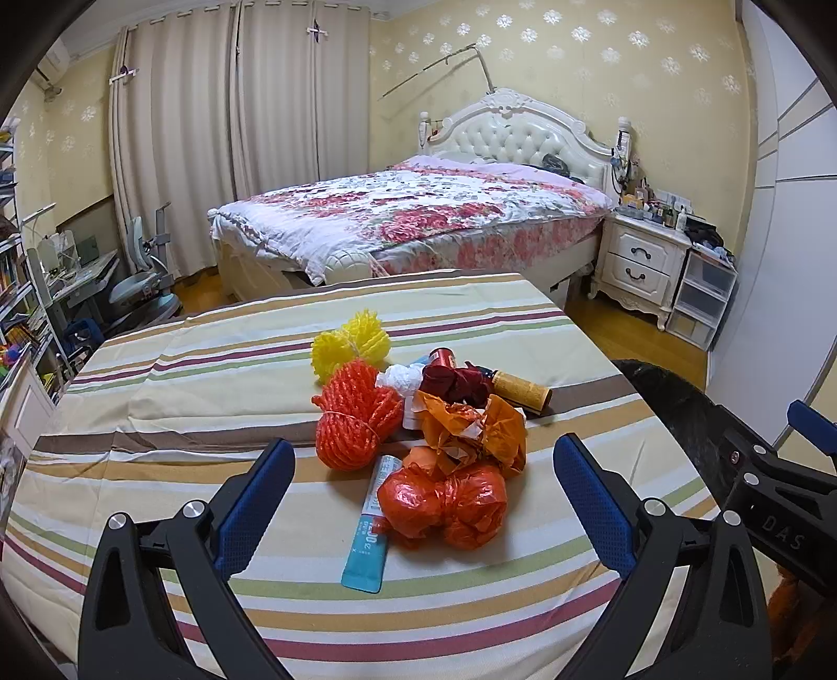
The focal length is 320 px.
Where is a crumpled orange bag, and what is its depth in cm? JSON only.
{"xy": [482, 429], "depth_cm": 18.5}
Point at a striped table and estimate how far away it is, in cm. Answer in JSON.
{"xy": [173, 377], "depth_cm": 29.5}
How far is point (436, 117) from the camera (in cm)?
239.2
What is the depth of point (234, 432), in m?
0.240
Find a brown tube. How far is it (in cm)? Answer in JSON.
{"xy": [521, 390], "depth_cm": 25.0}
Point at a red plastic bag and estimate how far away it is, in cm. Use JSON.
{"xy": [445, 502], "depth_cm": 16.7}
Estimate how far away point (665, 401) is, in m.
0.397
